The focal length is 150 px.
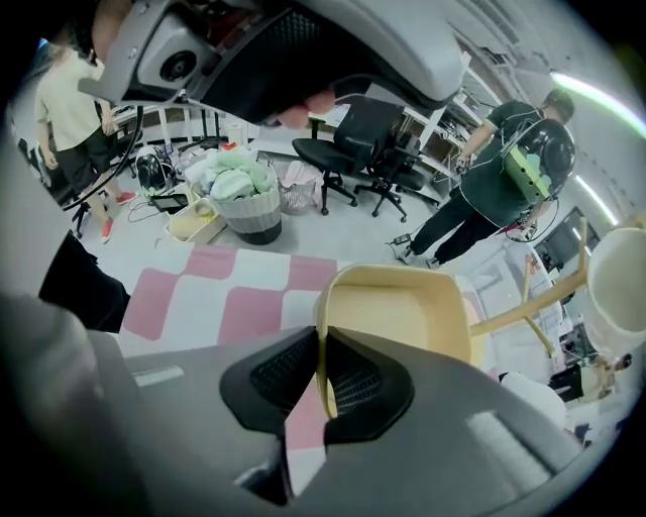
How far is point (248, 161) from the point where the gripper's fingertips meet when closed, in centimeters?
78.5

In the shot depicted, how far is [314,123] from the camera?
1.067 metres

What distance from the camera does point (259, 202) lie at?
651mm

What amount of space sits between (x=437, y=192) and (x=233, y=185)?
2.879 meters

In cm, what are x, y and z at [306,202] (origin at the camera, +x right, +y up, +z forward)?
(-13.2, 39.4, 113.0)

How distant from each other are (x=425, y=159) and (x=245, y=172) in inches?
84.66

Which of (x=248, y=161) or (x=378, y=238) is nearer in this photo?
(x=248, y=161)

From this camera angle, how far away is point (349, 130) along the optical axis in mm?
1068

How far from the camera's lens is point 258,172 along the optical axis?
65.0cm

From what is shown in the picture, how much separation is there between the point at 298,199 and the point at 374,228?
0.729m

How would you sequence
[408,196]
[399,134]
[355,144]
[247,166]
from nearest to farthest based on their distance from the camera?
[247,166] → [355,144] → [399,134] → [408,196]

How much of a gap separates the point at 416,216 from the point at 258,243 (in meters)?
1.768

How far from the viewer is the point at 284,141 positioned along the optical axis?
161.2cm

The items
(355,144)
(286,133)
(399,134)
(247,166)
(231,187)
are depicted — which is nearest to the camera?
(231,187)

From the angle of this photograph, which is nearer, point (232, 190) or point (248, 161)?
point (232, 190)

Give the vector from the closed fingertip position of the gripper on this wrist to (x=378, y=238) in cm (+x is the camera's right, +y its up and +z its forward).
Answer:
(48.3, 18.2, 117.3)

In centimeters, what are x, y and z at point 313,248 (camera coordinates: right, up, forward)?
(-7.1, 3.3, 105.7)

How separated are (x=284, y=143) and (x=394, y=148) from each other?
4.240ft

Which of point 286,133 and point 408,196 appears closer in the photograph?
point 286,133

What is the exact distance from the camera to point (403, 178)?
1.167 metres

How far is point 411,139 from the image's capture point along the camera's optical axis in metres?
1.143

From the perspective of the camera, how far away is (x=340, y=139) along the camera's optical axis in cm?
113.1

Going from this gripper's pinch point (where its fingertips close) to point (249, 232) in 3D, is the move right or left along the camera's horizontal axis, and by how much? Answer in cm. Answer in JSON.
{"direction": "left", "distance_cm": 41.9}

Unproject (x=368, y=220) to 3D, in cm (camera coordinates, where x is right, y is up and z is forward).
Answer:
(42.7, 31.0, 137.6)

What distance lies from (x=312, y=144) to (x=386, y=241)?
3.355 ft

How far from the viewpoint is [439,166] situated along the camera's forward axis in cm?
163.9
